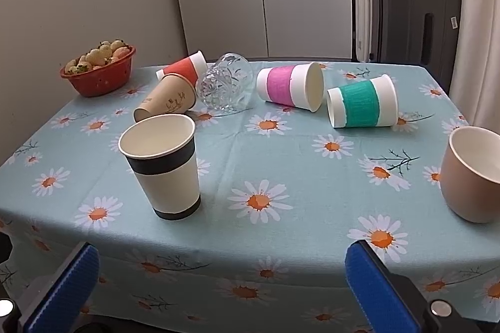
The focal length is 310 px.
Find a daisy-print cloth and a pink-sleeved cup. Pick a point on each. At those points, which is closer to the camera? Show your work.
Daisy-print cloth: at (299, 169), depth ≈ 35.4 cm
Pink-sleeved cup: at (290, 85), depth ≈ 43.5 cm
Depths: 35.4 < 43.5
Closer: daisy-print cloth
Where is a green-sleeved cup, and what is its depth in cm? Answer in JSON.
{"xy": [361, 101], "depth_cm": 36.7}
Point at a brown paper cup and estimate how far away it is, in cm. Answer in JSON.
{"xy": [167, 100], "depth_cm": 44.6}
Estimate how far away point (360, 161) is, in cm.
34.8
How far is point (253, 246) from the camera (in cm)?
27.6
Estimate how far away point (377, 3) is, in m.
1.09
